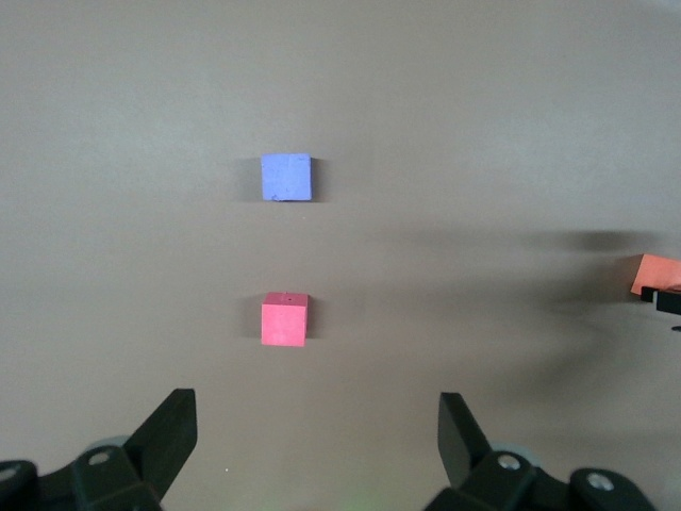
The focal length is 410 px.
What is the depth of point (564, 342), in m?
0.650
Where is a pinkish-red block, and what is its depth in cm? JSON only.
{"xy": [284, 309], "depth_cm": 56.2}
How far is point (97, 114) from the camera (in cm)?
56.0
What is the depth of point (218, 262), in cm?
60.4
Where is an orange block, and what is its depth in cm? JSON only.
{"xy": [658, 272], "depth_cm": 60.6}
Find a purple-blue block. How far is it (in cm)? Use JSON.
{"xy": [287, 172], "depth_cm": 52.8}
